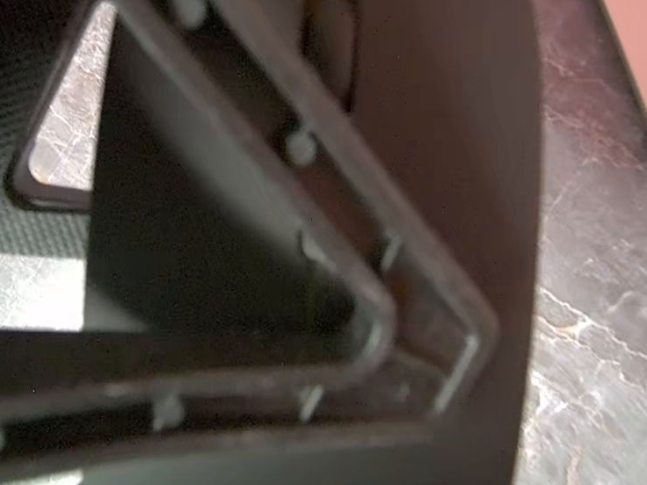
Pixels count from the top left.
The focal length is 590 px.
Taking the spot at pixel (509,169) as the closer one, how much farther is the spot at pixel (622,483)?
A: 106mm
B: 173mm

B

Tell me how far into the scene the spot at pixel (605,44) sits, measured from the camera.
A: 254mm
B: 424mm

A

Depth to the spot at pixel (606,331), please.
A: 805mm
B: 249mm
C: 448mm

B

Where along the depth axis is the spot at pixel (645,173), counting from the camera?
A: 249mm
B: 522mm

A

Measure the straight-line distance from the spot at pixel (588,198) to the spot at pixel (509,169).
A: 56mm
B: 378mm
C: 200mm
D: 106mm

C

